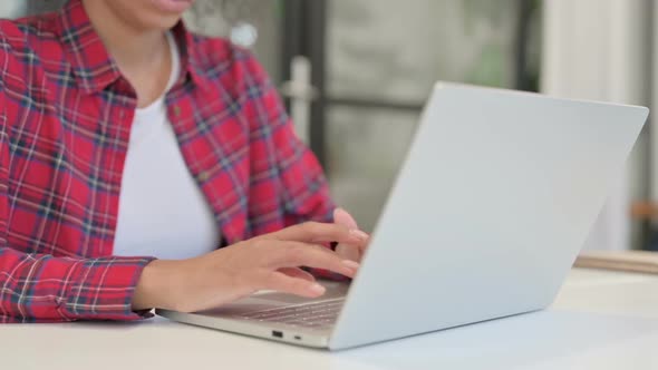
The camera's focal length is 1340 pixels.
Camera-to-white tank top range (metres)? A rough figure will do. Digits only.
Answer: 1.6
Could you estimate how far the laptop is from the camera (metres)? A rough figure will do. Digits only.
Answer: 1.0
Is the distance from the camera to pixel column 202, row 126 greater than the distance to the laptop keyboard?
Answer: yes
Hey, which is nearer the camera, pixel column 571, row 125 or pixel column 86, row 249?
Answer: pixel column 571, row 125
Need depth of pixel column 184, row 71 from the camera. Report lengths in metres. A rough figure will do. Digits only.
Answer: 1.7
